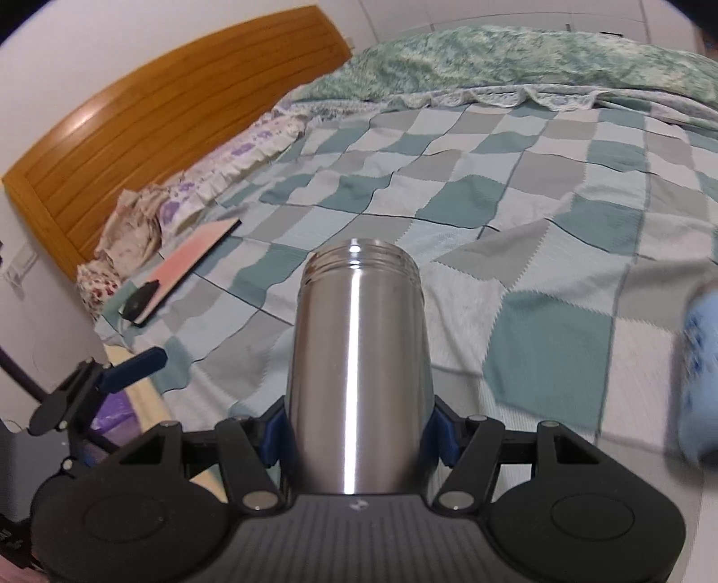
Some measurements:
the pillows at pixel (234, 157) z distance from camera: 837 mm
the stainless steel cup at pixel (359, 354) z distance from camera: 108 mm
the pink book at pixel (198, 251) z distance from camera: 615 mm
